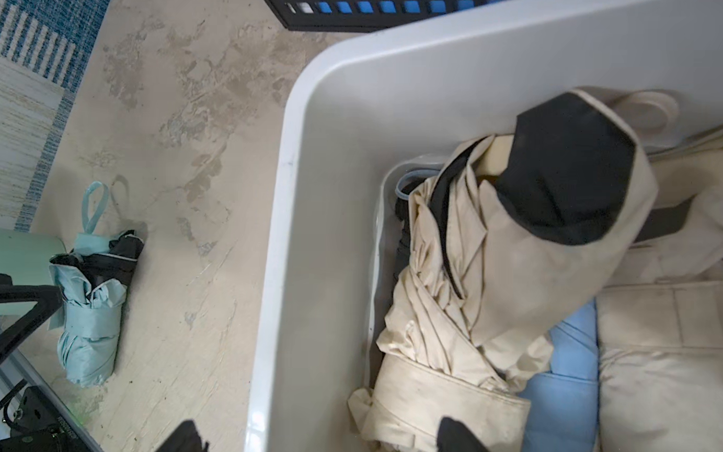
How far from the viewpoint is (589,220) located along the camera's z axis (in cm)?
15.1

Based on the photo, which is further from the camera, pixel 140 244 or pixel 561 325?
pixel 140 244

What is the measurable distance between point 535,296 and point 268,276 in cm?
11.8

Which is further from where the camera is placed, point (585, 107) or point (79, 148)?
point (79, 148)

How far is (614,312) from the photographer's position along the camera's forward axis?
20.0 cm

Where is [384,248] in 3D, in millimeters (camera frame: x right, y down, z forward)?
(15, 16, 254)

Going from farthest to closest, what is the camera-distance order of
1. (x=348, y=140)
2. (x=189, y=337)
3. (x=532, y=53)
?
(x=189, y=337)
(x=348, y=140)
(x=532, y=53)

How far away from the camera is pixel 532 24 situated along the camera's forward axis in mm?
140

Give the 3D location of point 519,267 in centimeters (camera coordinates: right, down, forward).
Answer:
(6.8, 1.8, 16.3)

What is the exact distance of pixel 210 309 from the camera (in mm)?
345

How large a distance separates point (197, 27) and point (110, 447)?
0.481 metres

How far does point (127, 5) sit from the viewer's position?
506 millimetres

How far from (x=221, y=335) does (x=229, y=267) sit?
0.210 ft

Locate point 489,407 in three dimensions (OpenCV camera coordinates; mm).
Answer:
(59, 80, 170)

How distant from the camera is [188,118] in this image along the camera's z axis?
41.1cm

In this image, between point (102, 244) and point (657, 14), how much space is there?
452 millimetres

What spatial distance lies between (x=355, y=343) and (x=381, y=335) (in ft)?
0.079

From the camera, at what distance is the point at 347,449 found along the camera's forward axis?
0.195 m

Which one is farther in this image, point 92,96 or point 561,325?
point 92,96

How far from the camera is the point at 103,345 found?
35.1 cm

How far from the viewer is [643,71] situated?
0.529ft

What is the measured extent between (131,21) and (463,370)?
0.610 meters

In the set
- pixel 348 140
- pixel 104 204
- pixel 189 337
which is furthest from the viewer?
pixel 104 204
